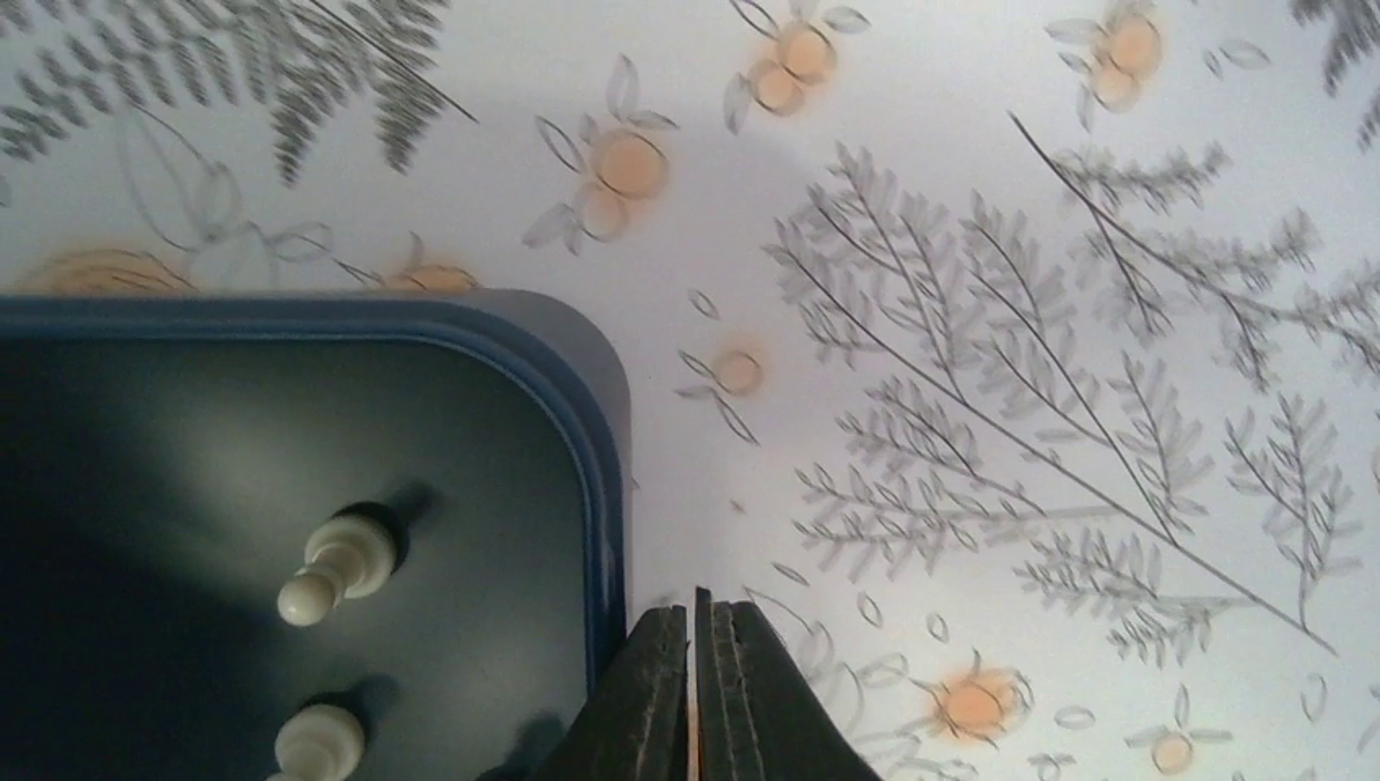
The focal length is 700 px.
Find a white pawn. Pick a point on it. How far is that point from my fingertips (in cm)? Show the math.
Where the fingertips would meet: pixel (707, 645), depth ≈ 9.5 cm
White pawn: pixel (352, 552), depth ≈ 12.4 cm
Ahead = object depth - fingertip depth = 12.4 - 9.5 = 2.9 cm
Right of the fingertips ≈ -6.3 cm
Down from the fingertips ≈ -0.6 cm
Distance = √(ahead² + right² + down²) = √(2.9² + (-6.3)² + (-0.6)²) = 7.0 cm
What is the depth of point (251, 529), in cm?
12.9
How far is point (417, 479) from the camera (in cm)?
12.9
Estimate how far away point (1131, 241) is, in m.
0.134
